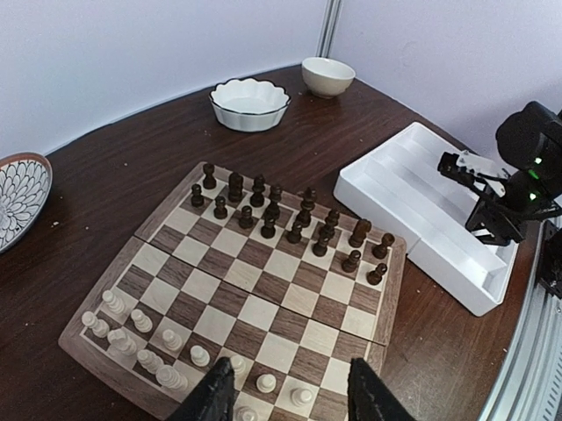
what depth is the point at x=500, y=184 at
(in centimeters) 30.5 cm
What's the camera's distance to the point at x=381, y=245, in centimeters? 31.8 cm
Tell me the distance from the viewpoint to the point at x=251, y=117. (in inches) 17.5 in
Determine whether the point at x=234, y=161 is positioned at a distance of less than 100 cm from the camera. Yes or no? yes
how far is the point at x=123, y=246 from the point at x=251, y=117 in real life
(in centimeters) 26.9 cm
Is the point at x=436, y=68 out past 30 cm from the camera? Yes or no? yes
